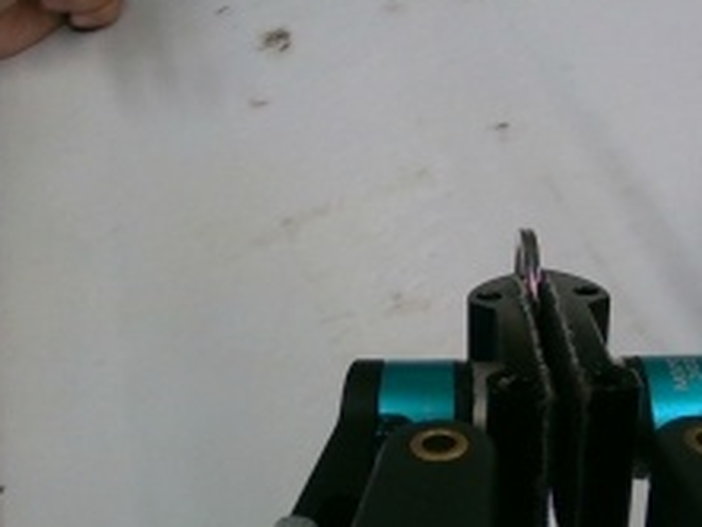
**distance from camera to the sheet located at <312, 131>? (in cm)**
37.7 cm

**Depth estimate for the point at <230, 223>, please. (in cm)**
34.9 cm

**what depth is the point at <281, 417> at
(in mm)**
280 mm

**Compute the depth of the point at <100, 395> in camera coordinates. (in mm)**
304 mm

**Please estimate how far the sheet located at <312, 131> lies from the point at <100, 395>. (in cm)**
16.8 cm

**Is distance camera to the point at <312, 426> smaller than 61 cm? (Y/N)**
Y

